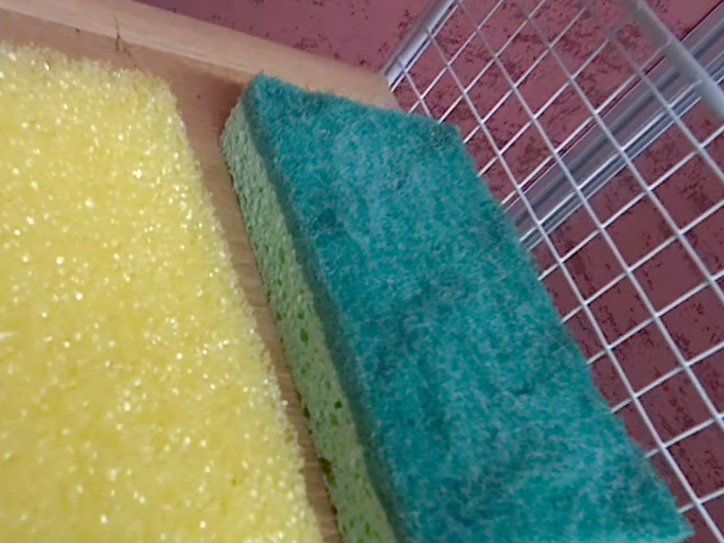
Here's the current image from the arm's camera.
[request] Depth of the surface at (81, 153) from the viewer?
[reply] Around 139 mm.
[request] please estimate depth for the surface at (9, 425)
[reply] Its depth is about 97 mm.
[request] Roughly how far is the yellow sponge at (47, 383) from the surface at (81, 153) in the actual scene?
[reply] 53 mm
